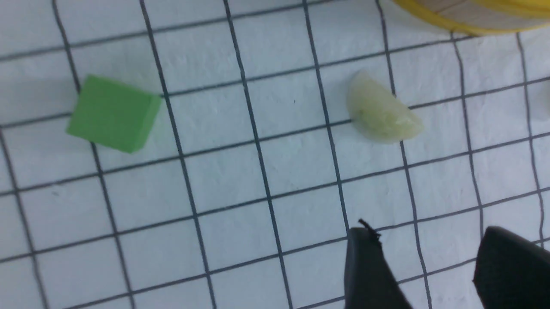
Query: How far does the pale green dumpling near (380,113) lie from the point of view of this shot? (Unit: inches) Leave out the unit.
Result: 10.4
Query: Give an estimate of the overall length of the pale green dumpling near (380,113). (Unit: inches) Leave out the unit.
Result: 2.2
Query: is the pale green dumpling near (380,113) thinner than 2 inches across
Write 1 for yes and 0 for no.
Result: 1
